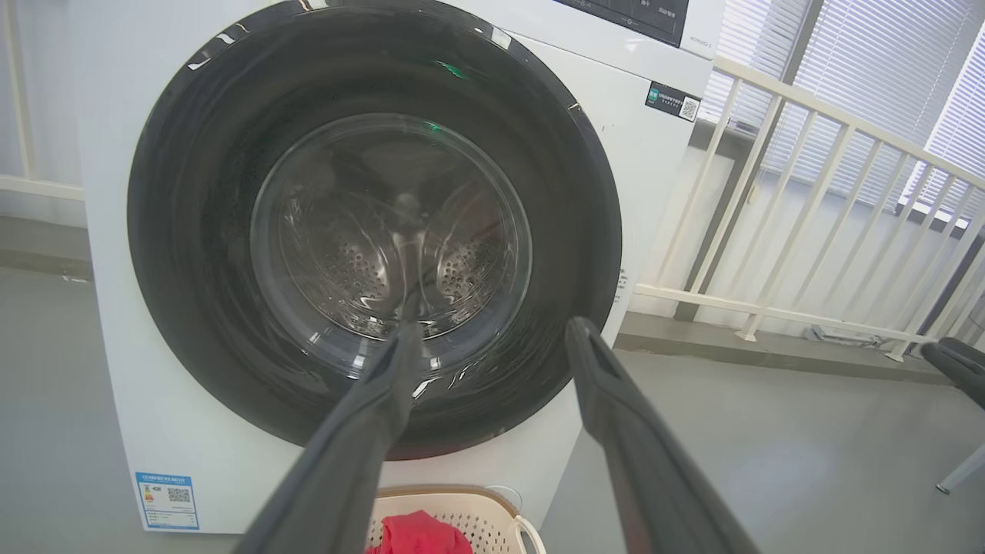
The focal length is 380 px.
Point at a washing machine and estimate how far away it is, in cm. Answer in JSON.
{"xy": [374, 162], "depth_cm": 39.3}
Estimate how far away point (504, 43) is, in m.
0.314
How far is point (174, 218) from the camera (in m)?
0.333
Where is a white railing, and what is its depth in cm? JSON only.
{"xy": [760, 306], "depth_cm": 178.7}
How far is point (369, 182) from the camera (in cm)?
40.9
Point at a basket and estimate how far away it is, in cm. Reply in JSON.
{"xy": [470, 508], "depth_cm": 56.5}
